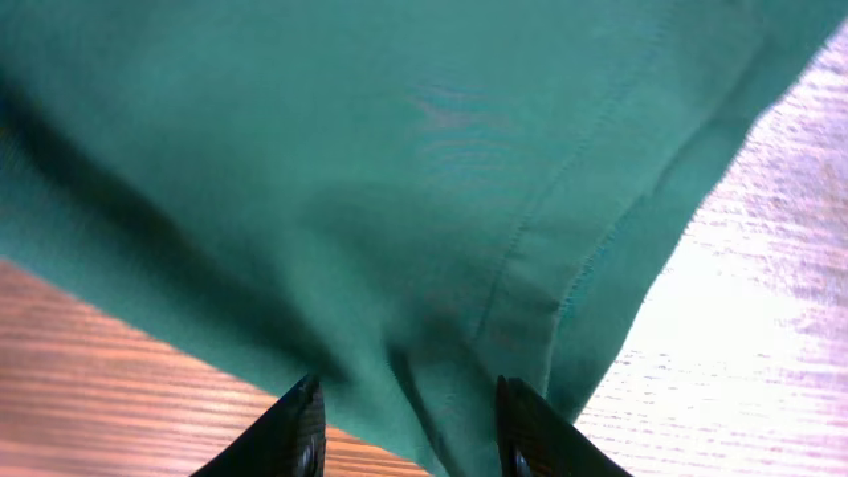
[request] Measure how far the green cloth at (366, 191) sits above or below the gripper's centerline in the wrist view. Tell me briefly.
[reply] 0.031 meters up.
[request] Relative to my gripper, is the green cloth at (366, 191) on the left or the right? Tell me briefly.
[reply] Hmm, left.
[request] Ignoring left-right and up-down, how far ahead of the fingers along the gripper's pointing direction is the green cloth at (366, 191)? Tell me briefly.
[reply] Estimated 0.049 meters.
